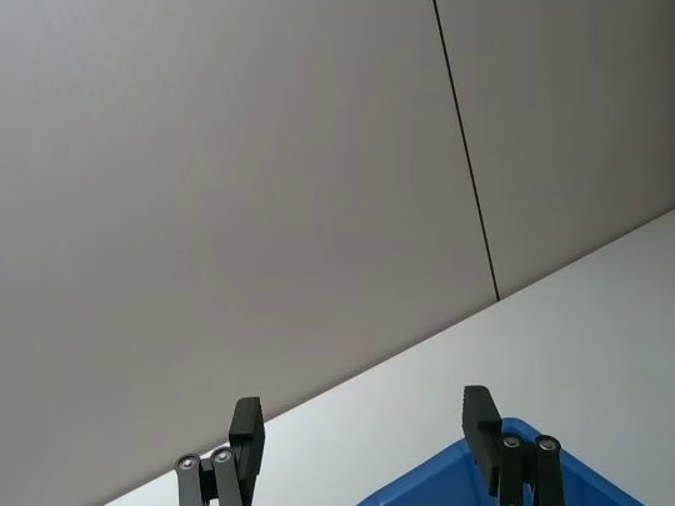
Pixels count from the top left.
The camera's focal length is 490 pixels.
How far from the camera would you say pixel (176, 78) is?
a: 315 millimeters b: 471 millimeters
b
For this image, determine the depth of pixel (19, 89).
a: 618 millimeters b: 420 millimeters
b
Could you estimate how far pixel (360, 209) is from the camera?
a: 579 millimeters b: 337 millimeters
a
Taking depth into account, what's the distance between pixel (19, 89) and pixel (176, 78)?
a: 134 millimeters b: 244 millimeters
a
